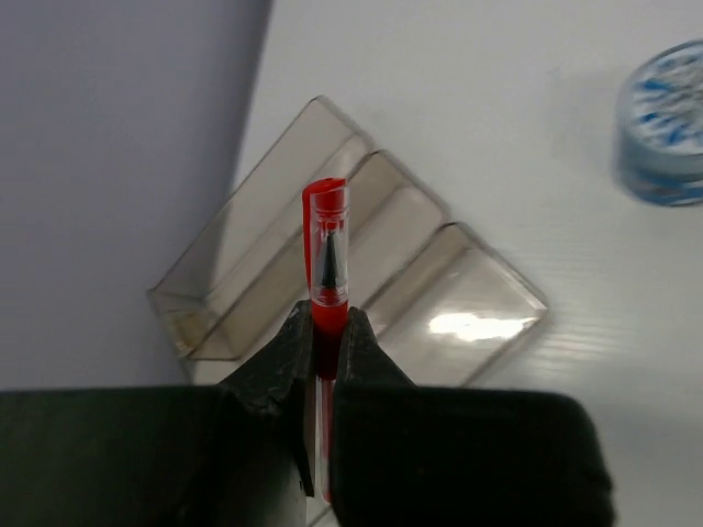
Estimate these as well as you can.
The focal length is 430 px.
[request] Any idea how far the red pen located at [327, 247] is from point [224, 201]? (in cm)
[reply] roughly 40.3 centimetres
[request] Estimate the camera's range to the red pen located at [327, 247]. (in cm)
[reply] roughly 10.9 centimetres
[request] Need to know how much deeper point [168, 246] is than point [600, 272]. (in cm)
[reply] roughly 15.8 centimetres
[request] I'd like the distance from the camera to point [668, 397]. (in cm)
[reply] roughly 24.3 centimetres
[request] How much is the distance from point [168, 246] to point [200, 52]? (in cm)
[reply] roughly 20.9 centimetres
[request] Work out how far point [668, 397] is from point [539, 291]. (in cm)
[reply] roughly 9.1 centimetres
[request] Along the viewing direction, how far away is point [615, 412]? (in cm)
[reply] roughly 25.3 centimetres
[request] Point [224, 201] — depth? (in cm)
[reply] roughly 48.2 centimetres
